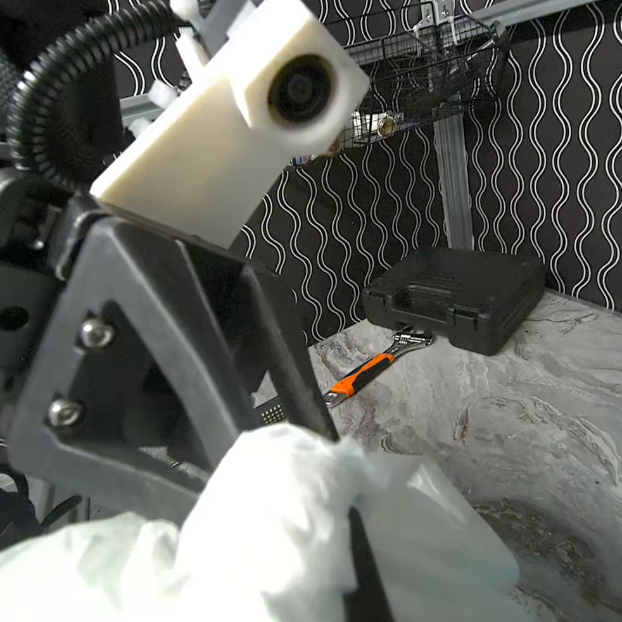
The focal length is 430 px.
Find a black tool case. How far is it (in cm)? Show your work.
Pixel: (467, 294)
Edges: (363, 291), (532, 308)
Span in the image = sqrt((532 - 363)**2 + (308 - 291)**2) = 170 px
True span ~ 26.5 cm
Depth = focal length * true span / span in the image = 430 * 26.5 / 170 = 67.0 cm
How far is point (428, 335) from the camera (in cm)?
66.4
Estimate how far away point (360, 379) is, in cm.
60.7
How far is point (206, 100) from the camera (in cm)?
12.3
